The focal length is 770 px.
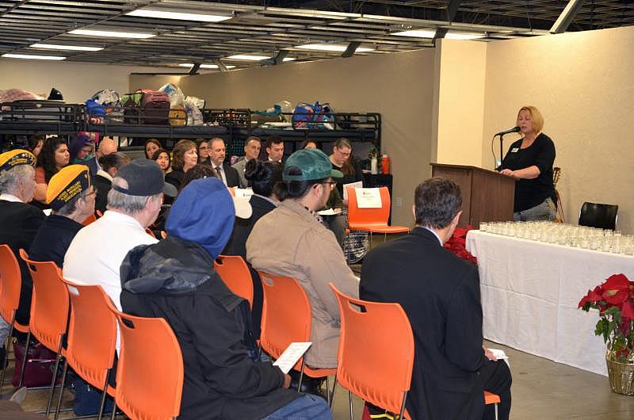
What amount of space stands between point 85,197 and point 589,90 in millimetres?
6464

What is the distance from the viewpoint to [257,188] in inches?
187

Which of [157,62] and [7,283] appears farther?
[157,62]

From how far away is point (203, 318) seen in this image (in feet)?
7.79

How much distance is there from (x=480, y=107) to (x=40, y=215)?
7199 millimetres

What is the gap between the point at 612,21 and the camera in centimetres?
1379

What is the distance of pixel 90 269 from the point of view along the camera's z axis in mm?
3289

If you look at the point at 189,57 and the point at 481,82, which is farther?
the point at 189,57

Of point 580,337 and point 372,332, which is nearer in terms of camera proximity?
point 372,332

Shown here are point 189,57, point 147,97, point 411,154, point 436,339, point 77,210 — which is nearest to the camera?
point 436,339

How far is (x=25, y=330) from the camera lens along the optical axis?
428 centimetres

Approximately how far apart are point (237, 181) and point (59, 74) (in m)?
16.3

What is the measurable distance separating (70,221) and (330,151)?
8.89 meters

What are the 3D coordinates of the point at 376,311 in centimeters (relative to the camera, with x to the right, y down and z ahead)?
(22, 38, 290)

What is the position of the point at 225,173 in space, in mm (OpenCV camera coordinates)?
(-948, -382, 8008)

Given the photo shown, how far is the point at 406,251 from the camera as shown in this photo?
295 cm

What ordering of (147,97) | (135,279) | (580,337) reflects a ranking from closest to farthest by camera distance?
(135,279), (580,337), (147,97)

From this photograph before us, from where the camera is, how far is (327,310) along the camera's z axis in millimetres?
3562

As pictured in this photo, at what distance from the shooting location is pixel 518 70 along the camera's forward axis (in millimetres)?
9812

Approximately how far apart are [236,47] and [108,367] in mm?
14254

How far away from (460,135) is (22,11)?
680cm

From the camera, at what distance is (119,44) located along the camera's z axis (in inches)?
647

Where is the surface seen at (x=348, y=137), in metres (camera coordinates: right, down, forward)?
(0.49, -1.14, 12.16)
